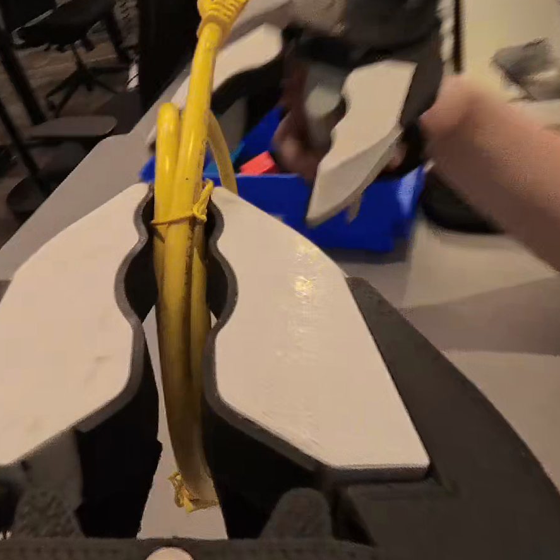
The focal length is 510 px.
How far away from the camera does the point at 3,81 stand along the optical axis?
12.284 ft

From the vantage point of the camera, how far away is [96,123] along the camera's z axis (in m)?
1.178

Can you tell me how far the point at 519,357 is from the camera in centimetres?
45.2

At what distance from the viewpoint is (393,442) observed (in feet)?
0.241

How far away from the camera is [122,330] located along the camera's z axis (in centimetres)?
8.1

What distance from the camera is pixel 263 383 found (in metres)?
0.077

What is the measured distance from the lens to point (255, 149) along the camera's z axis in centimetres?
71.5

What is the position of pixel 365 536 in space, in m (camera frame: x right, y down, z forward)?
(0.008, 0.028, 0.064)

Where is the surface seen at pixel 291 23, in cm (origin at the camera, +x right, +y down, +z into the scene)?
(0.4, -13.7, 26.2)

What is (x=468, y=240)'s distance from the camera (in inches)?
21.83

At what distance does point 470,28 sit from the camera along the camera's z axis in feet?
3.293

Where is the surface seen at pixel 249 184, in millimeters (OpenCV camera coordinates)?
(-38, -103, 527)
